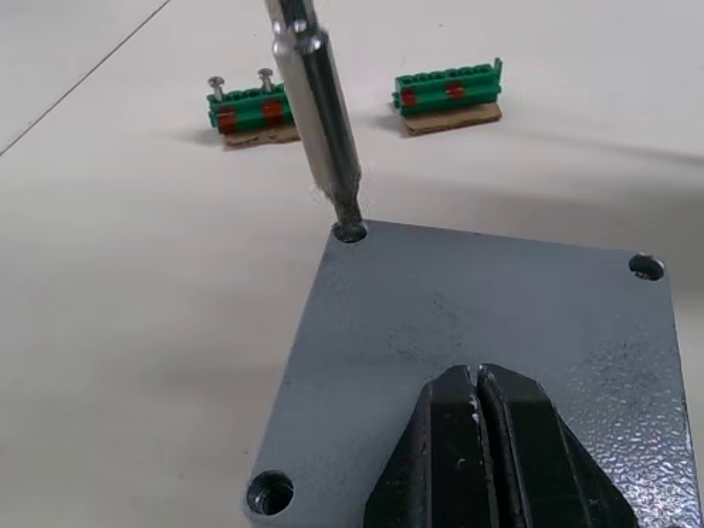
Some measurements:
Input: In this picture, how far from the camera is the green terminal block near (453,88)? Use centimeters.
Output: Roughly 24.3 centimeters
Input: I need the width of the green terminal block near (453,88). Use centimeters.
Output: Roughly 1.6 centimeters
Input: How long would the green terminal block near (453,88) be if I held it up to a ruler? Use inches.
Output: Roughly 1.9 inches
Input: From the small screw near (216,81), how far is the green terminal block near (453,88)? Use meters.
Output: Roughly 0.100 meters
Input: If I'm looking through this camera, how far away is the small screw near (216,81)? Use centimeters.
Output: Roughly 22.7 centimeters
